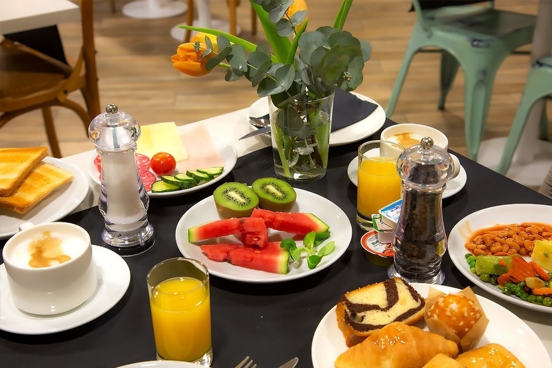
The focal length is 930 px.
<question>How far into the scene is the croissant at (396, 349), counting from the camera?</question>
<answer>89.0cm.</answer>
<question>How far into the scene is the fruit platter at (250, 230), counting from the camera?</question>
<answer>107.5cm.</answer>
<question>How far into the scene is the round white plate at (261, 276), counting from the camera?</question>
<answer>104.8cm.</answer>
<question>How far into the scene is the glass of orange juice at (181, 311), counting from the camera?</question>
<answer>91.7cm.</answer>
<question>How far into the scene is the surface at (136, 292), counting from the camera?</question>
<answer>104.6cm.</answer>
<question>How far into the scene is the white saucer at (448, 191), counting from the camera?</question>
<answer>120.2cm.</answer>
<question>How far into the scene is the surface at (108, 155), counting from the camera?</question>
<answer>108.2cm.</answer>
